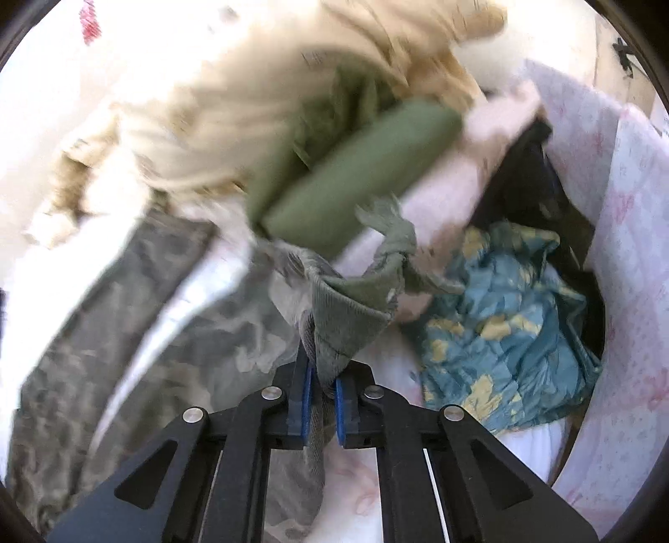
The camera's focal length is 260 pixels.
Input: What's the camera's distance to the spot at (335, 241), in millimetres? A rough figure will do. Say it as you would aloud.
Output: one hundred eighty-one millimetres
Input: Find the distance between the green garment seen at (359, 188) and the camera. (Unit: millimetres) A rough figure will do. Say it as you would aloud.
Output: one hundred fifty-nine millimetres
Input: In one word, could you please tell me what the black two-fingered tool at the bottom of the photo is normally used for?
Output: Gripping
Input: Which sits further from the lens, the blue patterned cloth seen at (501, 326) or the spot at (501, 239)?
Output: the spot at (501, 239)
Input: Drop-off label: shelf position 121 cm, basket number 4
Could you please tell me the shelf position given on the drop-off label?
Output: 121 cm
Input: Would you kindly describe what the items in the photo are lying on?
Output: Pale fabric with a pinkish pattern
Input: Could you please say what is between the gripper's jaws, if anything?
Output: A greyish-green piece of fabric
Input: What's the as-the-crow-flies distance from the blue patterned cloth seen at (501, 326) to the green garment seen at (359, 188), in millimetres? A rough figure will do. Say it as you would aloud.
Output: one hundred thirty-one millimetres
